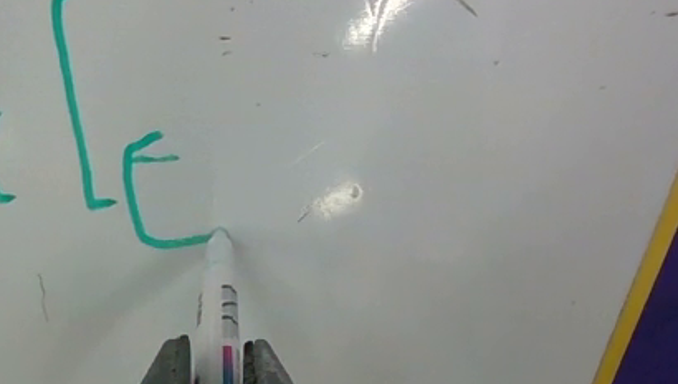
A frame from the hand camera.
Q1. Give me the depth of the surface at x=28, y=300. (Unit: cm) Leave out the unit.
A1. 21.6

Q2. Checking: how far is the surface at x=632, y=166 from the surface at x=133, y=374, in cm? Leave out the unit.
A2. 16.8

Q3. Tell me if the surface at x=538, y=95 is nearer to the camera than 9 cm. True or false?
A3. false

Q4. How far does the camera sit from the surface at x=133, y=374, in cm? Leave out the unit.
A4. 23.2

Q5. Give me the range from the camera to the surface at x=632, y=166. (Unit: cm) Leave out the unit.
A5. 22.2

